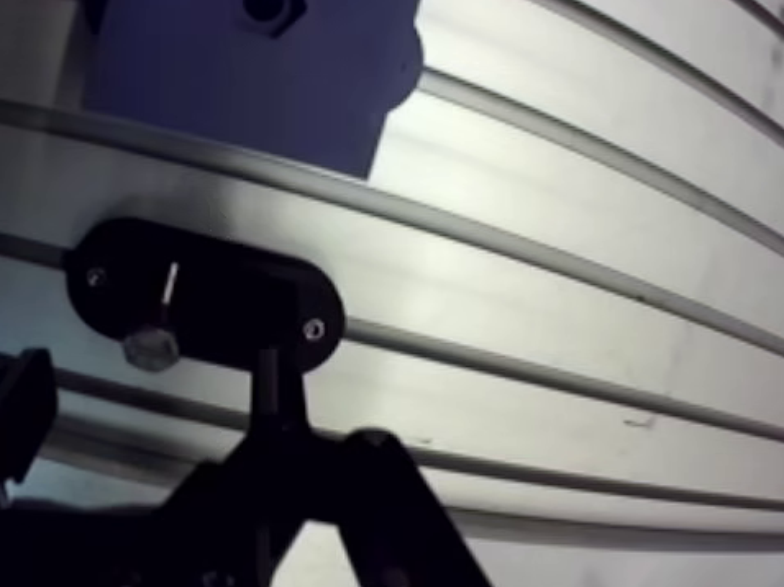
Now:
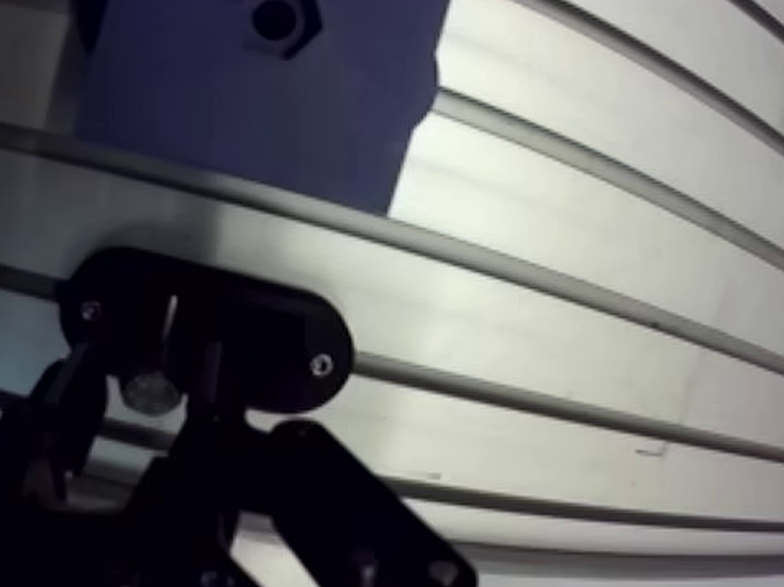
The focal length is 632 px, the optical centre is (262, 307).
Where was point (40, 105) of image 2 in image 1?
[48, 85]
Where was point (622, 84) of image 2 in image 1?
[603, 64]
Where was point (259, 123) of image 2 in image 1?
[250, 96]
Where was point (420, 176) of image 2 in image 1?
[407, 150]
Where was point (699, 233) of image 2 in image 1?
[682, 209]
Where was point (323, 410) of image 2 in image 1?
[314, 374]
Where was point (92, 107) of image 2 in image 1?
[98, 82]
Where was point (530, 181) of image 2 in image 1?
[514, 156]
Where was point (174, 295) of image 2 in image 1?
[175, 263]
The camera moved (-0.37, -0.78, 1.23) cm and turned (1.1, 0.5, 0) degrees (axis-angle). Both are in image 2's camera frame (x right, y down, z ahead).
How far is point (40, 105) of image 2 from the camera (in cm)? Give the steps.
In image 1: (48, 85)
Lens distortion: too large to triangulate
Estimated depth ~ 19.5 cm
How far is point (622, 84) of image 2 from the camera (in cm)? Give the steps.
In image 1: (603, 64)
Lens distortion: too large to triangulate
Estimated depth ~ 20.2 cm
